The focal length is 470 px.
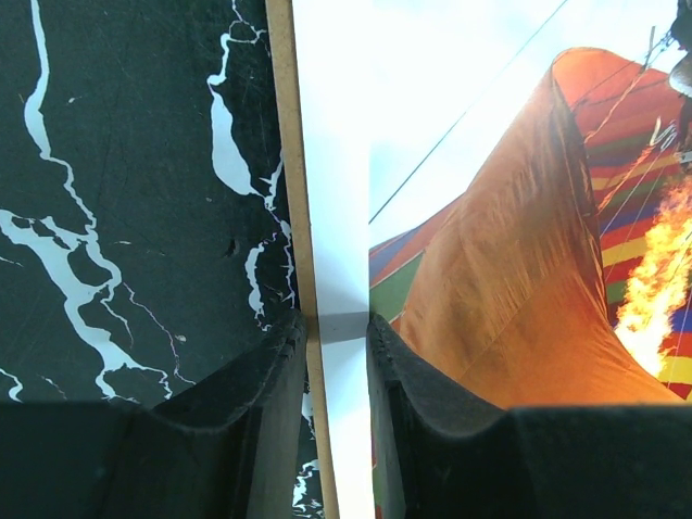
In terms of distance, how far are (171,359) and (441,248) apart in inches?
3.76

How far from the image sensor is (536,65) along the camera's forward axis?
116 mm

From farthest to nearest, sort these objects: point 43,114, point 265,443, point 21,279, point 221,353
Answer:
point 221,353 → point 21,279 → point 43,114 → point 265,443

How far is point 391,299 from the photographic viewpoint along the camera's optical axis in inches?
5.83

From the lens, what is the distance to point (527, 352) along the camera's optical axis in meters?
0.166

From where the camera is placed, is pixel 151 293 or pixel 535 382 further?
pixel 535 382

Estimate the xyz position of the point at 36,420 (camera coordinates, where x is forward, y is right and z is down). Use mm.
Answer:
(33, -22, 11)

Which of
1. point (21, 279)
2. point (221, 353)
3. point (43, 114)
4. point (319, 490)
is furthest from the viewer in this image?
point (319, 490)

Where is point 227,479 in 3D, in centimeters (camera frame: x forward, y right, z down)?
(5.2, -1.3, 2.5)

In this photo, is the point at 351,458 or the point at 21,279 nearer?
the point at 21,279

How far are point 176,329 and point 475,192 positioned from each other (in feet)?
0.330

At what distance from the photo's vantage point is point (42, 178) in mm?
117

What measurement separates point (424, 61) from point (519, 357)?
0.107m

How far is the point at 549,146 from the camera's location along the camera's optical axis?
12.8 centimetres

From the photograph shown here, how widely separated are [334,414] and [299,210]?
3.22 inches

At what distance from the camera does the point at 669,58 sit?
0.388 ft

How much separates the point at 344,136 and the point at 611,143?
0.243 ft

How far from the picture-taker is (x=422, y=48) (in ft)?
0.368

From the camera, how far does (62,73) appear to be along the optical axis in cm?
10.4

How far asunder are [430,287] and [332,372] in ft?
0.148

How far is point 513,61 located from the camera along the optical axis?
0.115 metres

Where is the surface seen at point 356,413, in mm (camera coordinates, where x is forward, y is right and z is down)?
(171, 4, 56)

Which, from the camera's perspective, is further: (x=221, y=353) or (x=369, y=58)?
(x=221, y=353)
